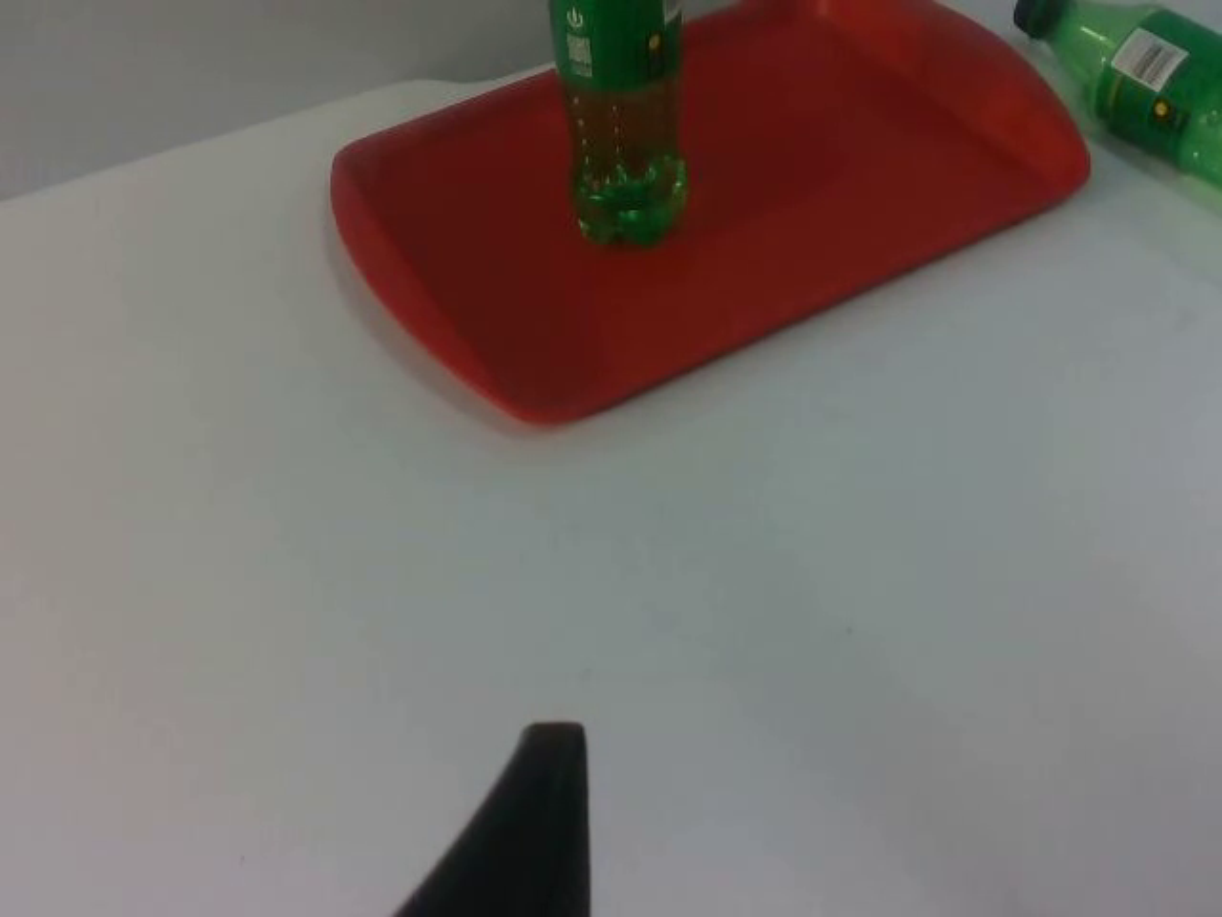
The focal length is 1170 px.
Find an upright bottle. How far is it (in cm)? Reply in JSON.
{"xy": [625, 117], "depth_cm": 55.7}
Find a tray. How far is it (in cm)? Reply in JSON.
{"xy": [862, 172], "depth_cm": 64.8}
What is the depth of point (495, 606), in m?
0.48
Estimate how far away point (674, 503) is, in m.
0.51
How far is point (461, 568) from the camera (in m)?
0.49
